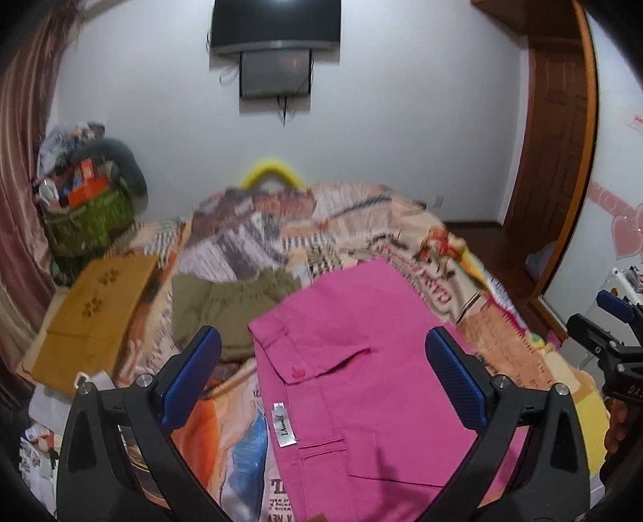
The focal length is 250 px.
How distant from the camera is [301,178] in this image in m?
1.52

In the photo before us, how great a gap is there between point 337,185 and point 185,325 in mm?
650

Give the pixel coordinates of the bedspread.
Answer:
(474, 281)

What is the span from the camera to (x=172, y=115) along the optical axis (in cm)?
110.0

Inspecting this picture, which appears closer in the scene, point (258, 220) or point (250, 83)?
point (258, 220)

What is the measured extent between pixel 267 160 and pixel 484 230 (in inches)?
79.12

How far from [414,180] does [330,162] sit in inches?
25.50

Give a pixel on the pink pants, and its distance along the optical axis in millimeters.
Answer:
[362,341], 352 millimeters

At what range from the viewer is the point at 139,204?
1.33 metres

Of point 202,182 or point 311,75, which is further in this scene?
point 202,182

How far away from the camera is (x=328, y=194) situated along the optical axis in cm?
80.4

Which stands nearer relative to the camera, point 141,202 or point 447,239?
point 447,239

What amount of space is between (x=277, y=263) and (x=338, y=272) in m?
0.22

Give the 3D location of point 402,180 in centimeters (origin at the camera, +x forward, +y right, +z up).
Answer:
(165.5, 57.5, 56.4)

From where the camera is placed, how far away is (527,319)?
1.07 metres

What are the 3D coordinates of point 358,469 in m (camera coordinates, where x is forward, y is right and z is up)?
(0.170, 0.034, -0.200)

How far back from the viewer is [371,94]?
1.27 m

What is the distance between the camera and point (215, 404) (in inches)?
12.26

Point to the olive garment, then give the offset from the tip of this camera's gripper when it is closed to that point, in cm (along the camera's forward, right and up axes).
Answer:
[233,309], offset (32.5, -17.3, -6.5)

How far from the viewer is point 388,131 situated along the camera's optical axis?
4.710 ft
